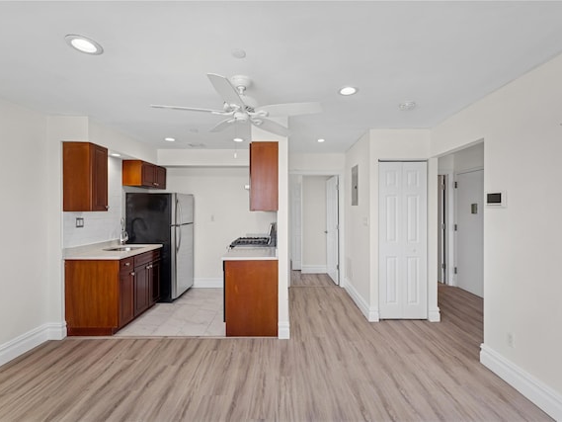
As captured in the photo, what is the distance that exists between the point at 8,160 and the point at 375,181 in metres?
4.04

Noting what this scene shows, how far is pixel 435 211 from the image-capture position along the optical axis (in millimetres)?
3718

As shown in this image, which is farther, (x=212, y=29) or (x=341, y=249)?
(x=341, y=249)

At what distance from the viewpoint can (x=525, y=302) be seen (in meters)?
2.18

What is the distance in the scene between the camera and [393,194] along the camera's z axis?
12.4ft

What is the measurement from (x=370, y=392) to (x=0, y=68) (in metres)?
3.81

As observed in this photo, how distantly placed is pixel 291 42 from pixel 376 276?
9.87 ft

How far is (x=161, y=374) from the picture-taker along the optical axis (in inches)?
103

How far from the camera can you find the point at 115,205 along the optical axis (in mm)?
4526

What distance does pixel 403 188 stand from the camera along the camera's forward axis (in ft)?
12.3

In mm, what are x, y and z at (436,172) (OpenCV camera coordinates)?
(2088, -516, 3721)

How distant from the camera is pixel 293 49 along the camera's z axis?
188cm

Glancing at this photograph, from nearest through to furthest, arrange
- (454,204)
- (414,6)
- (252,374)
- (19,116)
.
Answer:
(414,6) < (252,374) < (19,116) < (454,204)

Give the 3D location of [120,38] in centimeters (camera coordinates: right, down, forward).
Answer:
(-98, -107, 181)

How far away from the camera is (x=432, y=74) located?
2.19m

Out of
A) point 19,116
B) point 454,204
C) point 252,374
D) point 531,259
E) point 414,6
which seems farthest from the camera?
point 454,204

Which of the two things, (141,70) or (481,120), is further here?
(481,120)

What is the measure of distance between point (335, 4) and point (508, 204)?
214cm

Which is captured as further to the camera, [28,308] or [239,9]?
[28,308]

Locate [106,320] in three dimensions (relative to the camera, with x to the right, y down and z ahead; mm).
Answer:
(-2046, 1291, 3459)

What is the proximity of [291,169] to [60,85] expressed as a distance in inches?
140

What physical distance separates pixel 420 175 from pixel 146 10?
3.44m

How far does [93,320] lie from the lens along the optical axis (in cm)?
346
